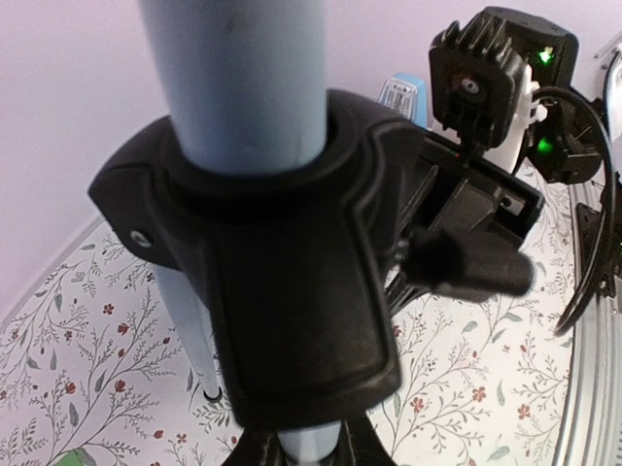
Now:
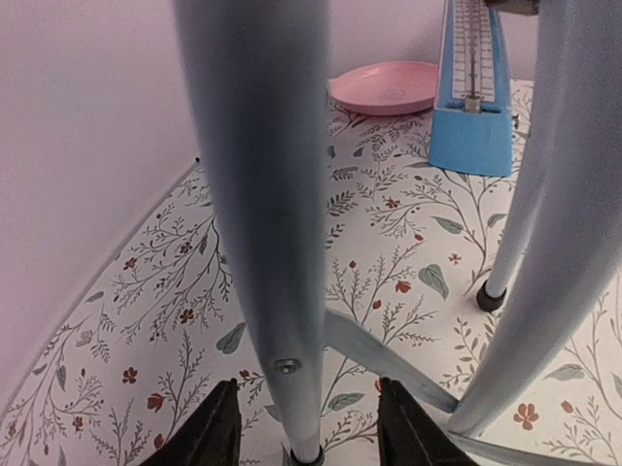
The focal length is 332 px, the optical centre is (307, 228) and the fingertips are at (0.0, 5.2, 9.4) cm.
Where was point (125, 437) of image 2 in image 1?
[100, 348]
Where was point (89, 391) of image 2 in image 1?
[79, 315]
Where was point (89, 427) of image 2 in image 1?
[76, 339]
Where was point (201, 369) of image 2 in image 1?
[154, 314]
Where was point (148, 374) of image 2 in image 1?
[120, 310]
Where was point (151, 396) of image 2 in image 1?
[120, 324]
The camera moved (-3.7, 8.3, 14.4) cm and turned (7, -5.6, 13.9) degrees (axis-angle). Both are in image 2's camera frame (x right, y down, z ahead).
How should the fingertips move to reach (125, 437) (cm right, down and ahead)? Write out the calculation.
Match in image 1: (100, 348)
Lens distortion: too large to triangulate
Depth ≈ 19.1 cm
Right of the camera ≈ -13.8 cm
Down from the camera ≈ 15.9 cm
From the fingertips = (right, down, depth) − fingertips = (-13.8, 15.9, 19.1) − (0.0, 5.2, 9.4) = (-13.8, 10.7, 9.7) cm
Would closing now pinch that exact spot? no
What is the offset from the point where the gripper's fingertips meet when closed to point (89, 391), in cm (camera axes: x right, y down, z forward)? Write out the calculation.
Match in image 1: (79, 315)
Lens distortion: too large to triangulate
Depth ≈ 22.6 cm
Right of the camera ≈ -19.4 cm
Down from the camera ≈ 14.5 cm
From the fingertips = (right, down, depth) − fingertips = (-19.4, 14.5, 22.6) − (0.0, 5.2, 9.4) = (-19.4, 9.3, 13.2) cm
Would closing now pinch that exact spot? no
